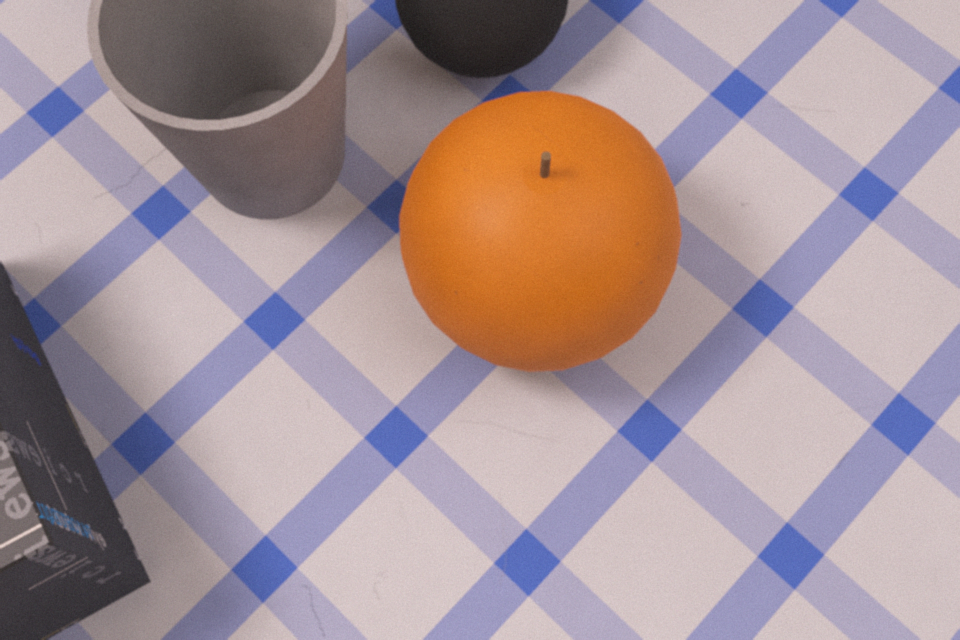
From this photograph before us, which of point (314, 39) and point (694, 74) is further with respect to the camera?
point (694, 74)

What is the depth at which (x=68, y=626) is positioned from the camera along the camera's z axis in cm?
32.5

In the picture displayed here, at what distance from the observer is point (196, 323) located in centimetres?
35.8

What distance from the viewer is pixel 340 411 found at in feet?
1.14

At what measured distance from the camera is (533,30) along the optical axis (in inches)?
13.74

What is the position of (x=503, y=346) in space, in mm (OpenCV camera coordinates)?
(6, 7, 306)

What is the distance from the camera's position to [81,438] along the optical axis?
0.34 m

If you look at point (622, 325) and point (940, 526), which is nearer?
point (622, 325)

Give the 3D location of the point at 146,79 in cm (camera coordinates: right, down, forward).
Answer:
(-9.8, -7.1, 33.1)

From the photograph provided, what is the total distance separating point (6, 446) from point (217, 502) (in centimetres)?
8.4

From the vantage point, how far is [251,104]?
1.244 ft

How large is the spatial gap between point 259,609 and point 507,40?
0.610 feet

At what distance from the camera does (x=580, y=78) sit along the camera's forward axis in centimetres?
38.6

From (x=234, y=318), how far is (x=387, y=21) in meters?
0.12

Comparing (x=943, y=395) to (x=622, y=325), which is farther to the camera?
(x=943, y=395)

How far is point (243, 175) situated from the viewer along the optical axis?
12.86 inches

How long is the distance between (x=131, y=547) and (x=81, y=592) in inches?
1.10
